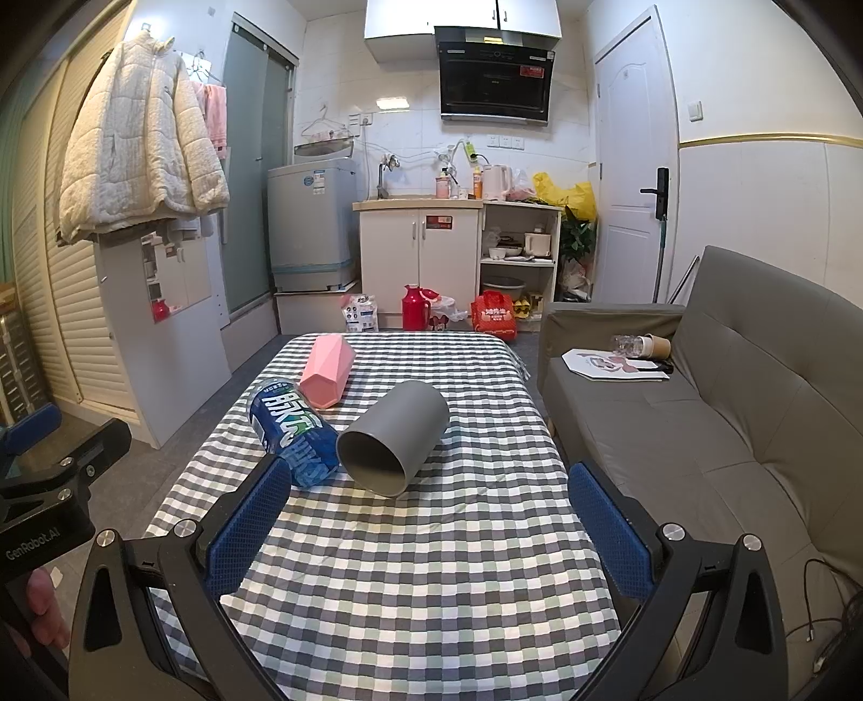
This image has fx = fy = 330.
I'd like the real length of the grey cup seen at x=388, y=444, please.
About 4.4 inches.
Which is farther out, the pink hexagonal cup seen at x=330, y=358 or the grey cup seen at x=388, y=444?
The pink hexagonal cup.
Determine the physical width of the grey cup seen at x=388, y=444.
About 2.6 inches.
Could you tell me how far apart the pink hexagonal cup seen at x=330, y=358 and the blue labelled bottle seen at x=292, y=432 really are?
About 6.5 inches.
